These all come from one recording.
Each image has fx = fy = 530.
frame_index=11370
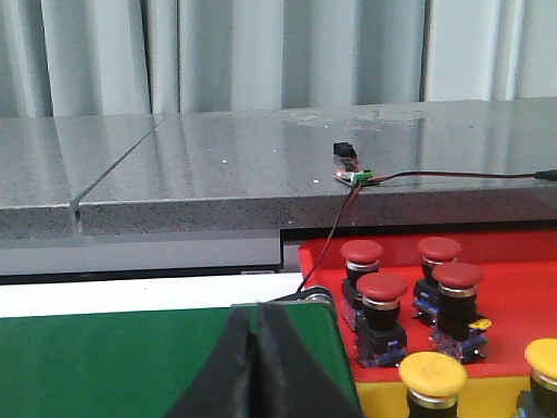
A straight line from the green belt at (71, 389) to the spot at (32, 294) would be 11.9 inches long.
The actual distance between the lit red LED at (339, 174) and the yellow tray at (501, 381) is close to 12.0 inches.
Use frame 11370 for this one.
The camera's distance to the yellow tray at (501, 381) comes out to 15.2 inches.
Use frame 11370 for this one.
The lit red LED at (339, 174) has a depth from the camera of 24.8 inches.
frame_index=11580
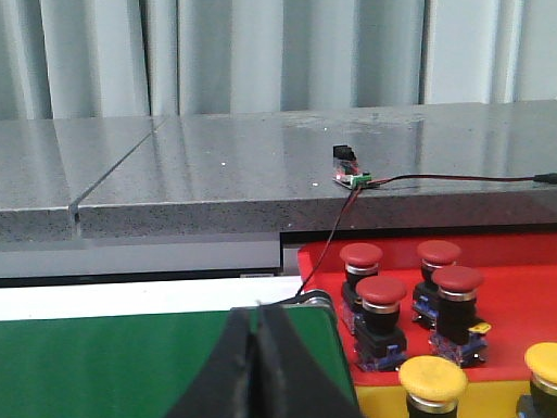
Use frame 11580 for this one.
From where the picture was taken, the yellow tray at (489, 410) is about 15.1 inches away.
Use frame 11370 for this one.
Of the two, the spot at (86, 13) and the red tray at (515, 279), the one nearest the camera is the red tray at (515, 279).
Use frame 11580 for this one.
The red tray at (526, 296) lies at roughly 21.8 inches from the camera.
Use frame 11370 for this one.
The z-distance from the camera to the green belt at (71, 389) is 12.6 inches.
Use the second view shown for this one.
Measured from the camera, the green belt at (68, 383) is 12.9 inches away.
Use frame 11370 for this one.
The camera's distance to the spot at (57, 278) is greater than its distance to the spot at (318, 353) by 10.4 inches.
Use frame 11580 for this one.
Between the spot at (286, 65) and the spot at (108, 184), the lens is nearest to the spot at (108, 184).
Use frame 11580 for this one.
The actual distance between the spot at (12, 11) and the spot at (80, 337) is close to 38.6 inches.
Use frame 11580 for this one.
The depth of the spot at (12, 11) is 43.4 inches.
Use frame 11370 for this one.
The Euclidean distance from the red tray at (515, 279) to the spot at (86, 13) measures 38.9 inches.
